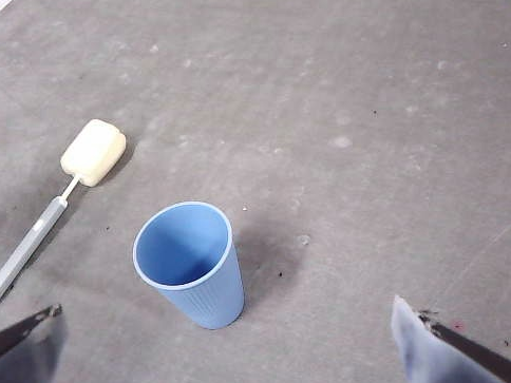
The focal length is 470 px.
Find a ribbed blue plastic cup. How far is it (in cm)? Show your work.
Pixel: (185, 256)
Opposite edges: (150, 219), (243, 295)
Span in pixels = √((243 - 150)² + (295 - 219)²) = 120 px
Actual span ≈ 10.8 cm
Depth = focal length × actual span / span in pixels = 470 × 10.8 / 120 = 42.3 cm
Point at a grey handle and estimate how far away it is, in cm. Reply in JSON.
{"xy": [55, 207], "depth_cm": 57.2}
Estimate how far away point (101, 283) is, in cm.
50.5
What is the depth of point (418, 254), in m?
0.44
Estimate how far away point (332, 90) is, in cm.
59.5
